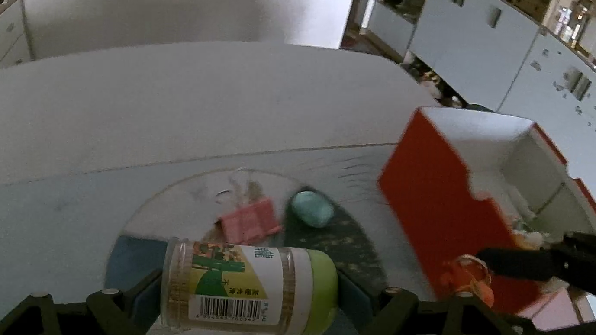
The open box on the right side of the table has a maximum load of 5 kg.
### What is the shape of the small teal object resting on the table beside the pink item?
The small teal object has a rounded, roughly oval shape.

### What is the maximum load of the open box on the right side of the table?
5 kg

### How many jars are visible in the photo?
There is one jar visible.

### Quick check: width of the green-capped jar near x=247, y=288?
1.4 inches

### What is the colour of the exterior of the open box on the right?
Red

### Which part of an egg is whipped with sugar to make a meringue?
The egg white

